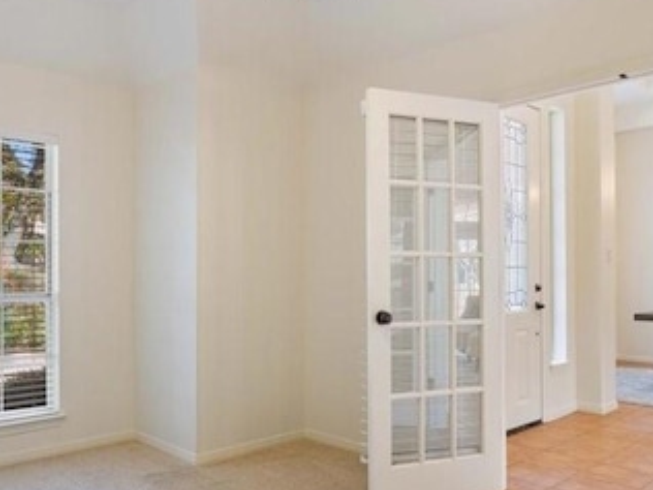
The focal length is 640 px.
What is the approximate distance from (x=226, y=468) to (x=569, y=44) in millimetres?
3116

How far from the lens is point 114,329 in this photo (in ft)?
14.9

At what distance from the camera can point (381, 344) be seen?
10.7ft

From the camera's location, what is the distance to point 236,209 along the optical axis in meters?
4.35

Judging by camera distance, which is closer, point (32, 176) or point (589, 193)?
point (32, 176)

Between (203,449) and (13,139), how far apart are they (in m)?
2.36

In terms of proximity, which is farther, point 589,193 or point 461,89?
point 589,193

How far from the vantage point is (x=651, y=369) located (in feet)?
26.0

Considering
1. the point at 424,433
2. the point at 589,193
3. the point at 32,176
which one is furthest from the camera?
the point at 589,193

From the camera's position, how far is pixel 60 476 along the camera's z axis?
3.73 m

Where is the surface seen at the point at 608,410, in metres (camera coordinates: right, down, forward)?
(2.37, 1.40, 5.48)

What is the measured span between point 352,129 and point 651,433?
3145mm

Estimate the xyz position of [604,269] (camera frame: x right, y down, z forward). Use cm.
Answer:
(236, 22, 561)

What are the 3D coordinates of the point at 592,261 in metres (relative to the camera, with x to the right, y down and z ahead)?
(2.24, 0.15, 5.58)

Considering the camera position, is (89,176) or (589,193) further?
(589,193)

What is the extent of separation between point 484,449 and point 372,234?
1.36 metres

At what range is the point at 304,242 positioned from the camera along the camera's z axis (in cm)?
477

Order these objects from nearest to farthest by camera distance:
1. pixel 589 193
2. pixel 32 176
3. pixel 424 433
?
pixel 424 433 → pixel 32 176 → pixel 589 193

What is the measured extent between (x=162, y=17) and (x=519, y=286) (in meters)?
3.24

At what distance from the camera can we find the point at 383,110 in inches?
132

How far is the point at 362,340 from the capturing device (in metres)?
4.35

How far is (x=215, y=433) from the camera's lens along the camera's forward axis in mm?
4136

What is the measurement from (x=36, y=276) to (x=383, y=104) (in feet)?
8.48
